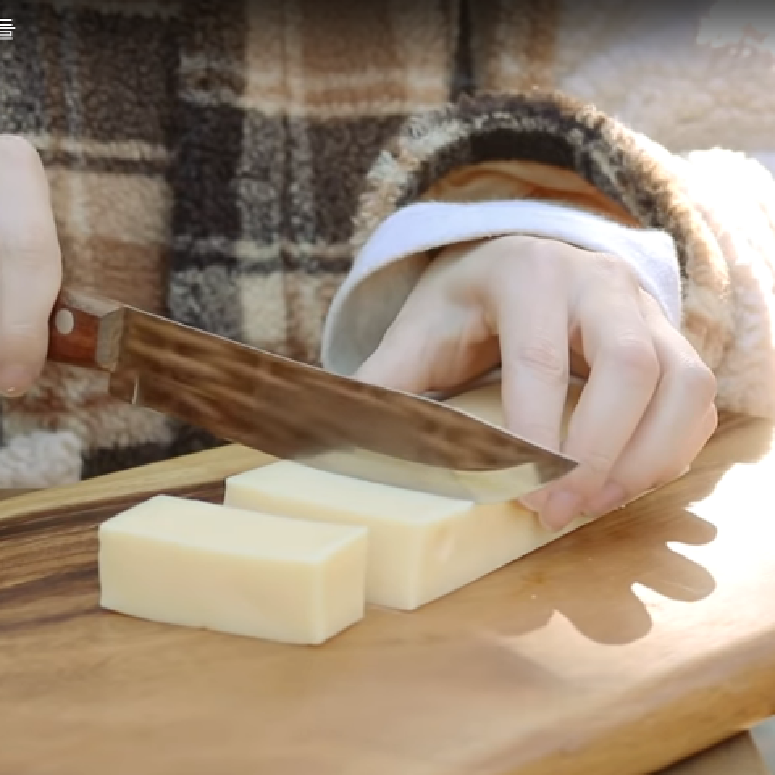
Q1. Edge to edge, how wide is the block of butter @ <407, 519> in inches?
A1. 2.9 inches.

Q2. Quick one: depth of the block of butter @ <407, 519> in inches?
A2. 28.7 inches.

